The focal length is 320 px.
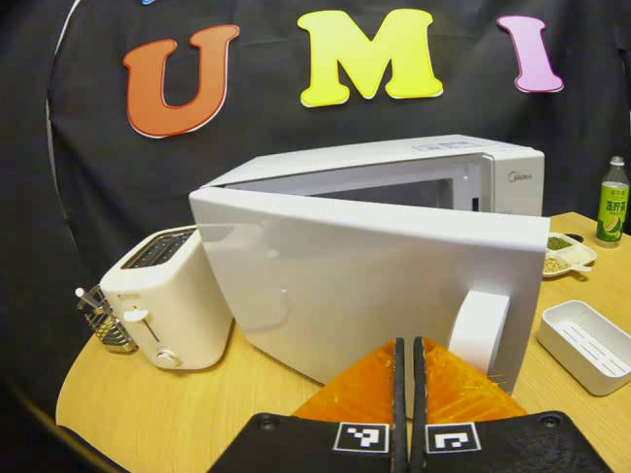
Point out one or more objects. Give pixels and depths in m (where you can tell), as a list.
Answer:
- door (362, 283): 0.171 m
- white toaster (168, 298): 0.309 m
- oblong white tray (592, 346): 0.227 m
- wire utensil holder (105, 327)

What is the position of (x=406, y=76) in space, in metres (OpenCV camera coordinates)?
(0.188, -0.426, 0.611)

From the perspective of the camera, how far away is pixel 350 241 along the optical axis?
0.163 metres

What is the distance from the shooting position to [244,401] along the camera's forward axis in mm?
297

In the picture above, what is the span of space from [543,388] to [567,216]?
0.558m

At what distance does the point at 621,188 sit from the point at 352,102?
1.973ft

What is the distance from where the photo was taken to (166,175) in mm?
647

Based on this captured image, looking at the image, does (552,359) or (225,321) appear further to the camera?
(225,321)

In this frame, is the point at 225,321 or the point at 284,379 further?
the point at 225,321

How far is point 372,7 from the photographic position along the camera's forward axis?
549 mm

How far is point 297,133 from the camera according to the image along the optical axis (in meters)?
0.659

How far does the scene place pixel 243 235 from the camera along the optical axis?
0.236 metres

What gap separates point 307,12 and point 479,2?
1.513ft

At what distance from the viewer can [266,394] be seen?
304 mm

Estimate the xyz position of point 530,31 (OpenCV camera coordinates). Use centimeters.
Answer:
(53.6, -65.4, 51.7)

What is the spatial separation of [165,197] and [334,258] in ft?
2.027

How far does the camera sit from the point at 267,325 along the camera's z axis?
0.293 metres

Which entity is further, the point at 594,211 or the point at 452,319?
the point at 594,211
